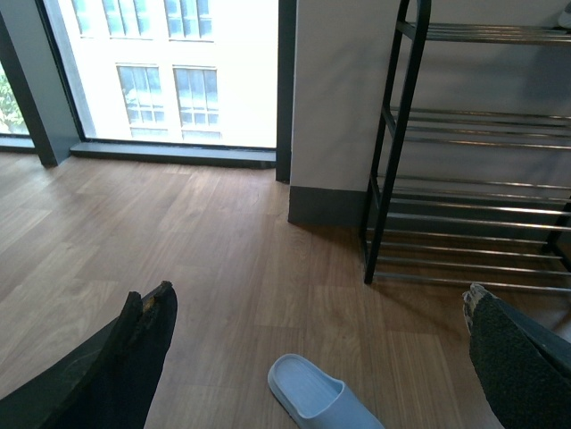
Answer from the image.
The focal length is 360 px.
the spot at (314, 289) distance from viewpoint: 0.79 m.
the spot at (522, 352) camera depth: 0.08 m.
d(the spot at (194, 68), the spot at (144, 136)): 0.36 m.
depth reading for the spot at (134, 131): 1.42 m.
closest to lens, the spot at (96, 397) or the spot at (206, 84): The spot at (96, 397).
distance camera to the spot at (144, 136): 1.43 m.
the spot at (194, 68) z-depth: 1.27 m.
